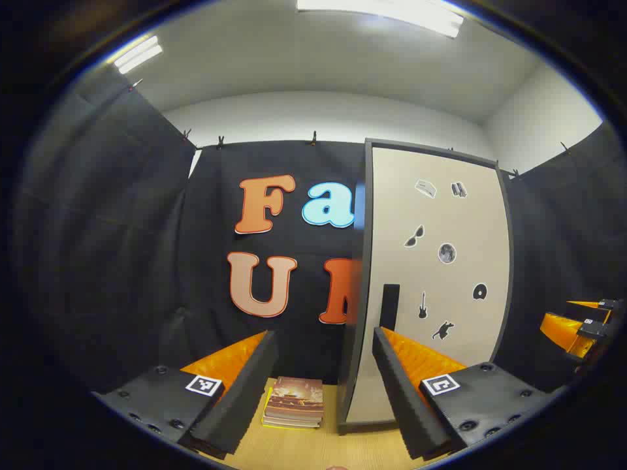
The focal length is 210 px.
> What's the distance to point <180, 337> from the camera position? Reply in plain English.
Relative to the camera, point <180, 337> sits at a depth of 74.7 cm.
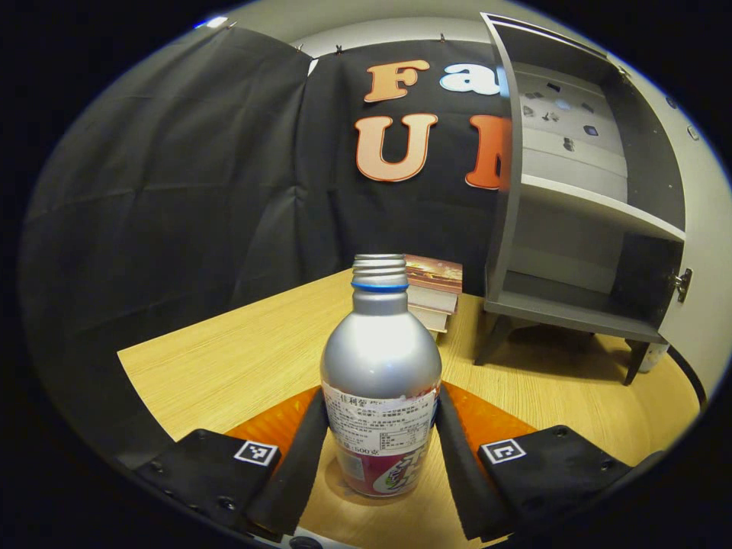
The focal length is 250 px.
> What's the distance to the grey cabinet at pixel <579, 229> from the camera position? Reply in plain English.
Relative to the camera, the grey cabinet at pixel <579, 229> sits at a depth of 39.9 cm.
